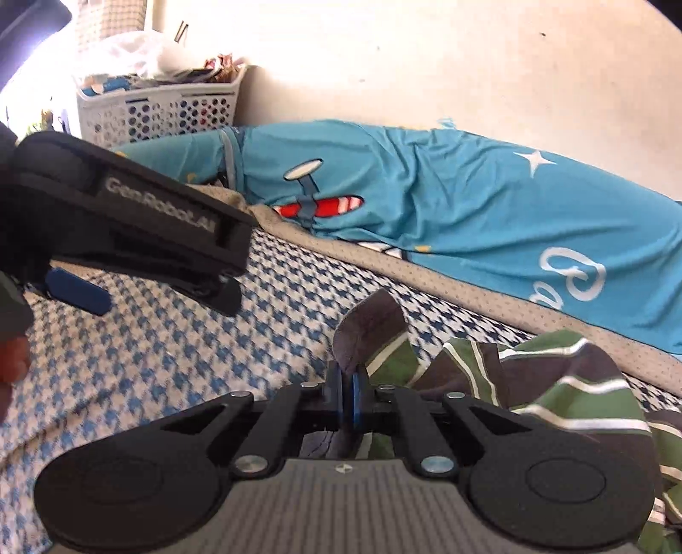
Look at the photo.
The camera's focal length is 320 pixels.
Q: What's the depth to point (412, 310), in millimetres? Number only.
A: 304
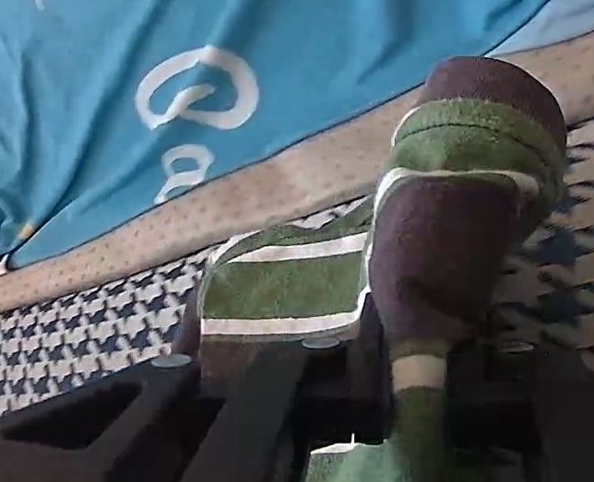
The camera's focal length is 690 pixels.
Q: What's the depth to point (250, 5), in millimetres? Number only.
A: 303
